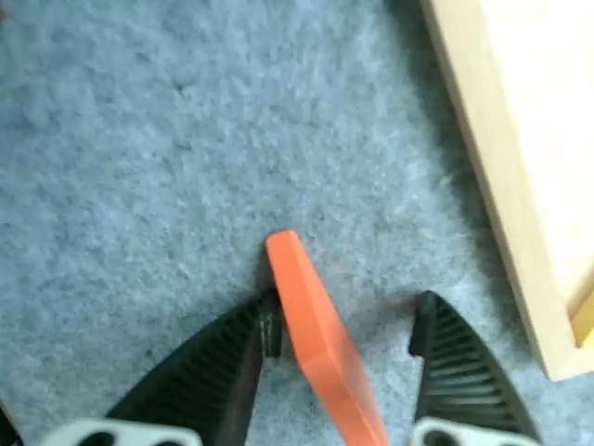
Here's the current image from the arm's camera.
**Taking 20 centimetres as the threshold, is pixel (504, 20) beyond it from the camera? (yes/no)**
no

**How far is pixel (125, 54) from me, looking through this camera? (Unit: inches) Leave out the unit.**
3.9

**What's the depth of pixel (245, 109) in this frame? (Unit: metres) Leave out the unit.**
0.103

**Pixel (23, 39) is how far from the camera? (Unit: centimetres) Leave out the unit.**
9.6

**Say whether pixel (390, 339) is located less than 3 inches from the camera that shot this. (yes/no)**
no

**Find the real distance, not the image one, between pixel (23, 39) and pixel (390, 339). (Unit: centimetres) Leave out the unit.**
12.3

